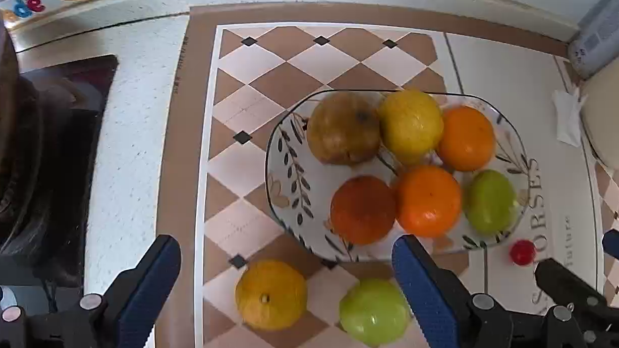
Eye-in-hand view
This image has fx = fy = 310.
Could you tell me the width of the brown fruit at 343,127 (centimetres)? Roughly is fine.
6 centimetres
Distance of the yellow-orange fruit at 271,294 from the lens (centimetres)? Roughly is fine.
21 centimetres
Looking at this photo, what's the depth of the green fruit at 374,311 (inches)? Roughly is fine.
8 inches
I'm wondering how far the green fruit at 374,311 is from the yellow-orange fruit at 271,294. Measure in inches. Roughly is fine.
3 inches
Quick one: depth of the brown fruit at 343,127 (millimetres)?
232 millimetres
